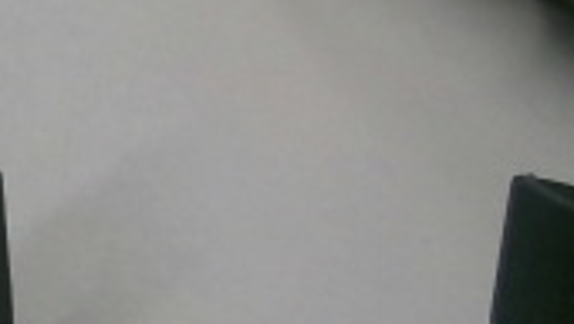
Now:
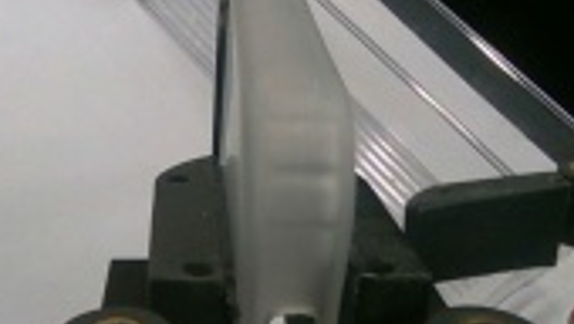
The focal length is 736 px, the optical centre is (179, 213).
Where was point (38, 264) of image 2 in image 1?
out of view
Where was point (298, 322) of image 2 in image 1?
moved
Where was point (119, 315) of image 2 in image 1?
on the gripper
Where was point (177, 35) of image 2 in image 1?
out of view
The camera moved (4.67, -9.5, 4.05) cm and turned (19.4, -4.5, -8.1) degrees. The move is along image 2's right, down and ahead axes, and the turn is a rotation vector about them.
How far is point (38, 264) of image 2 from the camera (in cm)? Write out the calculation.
In image 1: out of view, so can't triangulate
Estimated depth: about 25.5 cm
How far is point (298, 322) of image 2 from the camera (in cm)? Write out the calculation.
In image 1: it moved, so can't triangulate
Estimated depth: about 8.5 cm
